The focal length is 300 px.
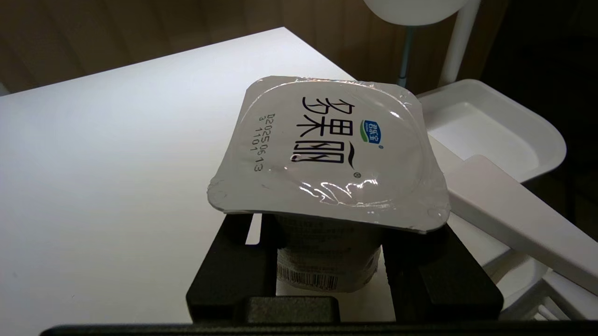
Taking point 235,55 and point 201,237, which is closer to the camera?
point 201,237

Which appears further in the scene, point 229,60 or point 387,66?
point 387,66

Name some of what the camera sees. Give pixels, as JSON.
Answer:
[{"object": "small white yogurt-style cup", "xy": [326, 252]}]

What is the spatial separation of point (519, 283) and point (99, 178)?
0.25 meters

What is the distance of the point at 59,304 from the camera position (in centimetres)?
14.0

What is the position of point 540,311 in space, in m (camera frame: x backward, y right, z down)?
(-0.137, 0.112, 0.066)

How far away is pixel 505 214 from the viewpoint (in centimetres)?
14.7

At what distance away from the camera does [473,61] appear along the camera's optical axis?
984 mm

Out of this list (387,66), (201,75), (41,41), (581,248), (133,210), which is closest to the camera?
(581,248)

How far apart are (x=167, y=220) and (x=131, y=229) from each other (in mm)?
20

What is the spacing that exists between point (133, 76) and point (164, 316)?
10.54 inches

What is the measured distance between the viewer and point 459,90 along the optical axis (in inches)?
24.34

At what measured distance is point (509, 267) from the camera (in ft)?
0.48

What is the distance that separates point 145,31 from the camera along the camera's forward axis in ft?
1.72

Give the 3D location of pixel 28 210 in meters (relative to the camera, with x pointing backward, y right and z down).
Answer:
(-0.185, -0.167, 0.026)

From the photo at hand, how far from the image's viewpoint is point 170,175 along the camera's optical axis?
201mm

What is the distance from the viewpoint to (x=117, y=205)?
184 millimetres

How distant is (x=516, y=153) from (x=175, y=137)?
529 millimetres
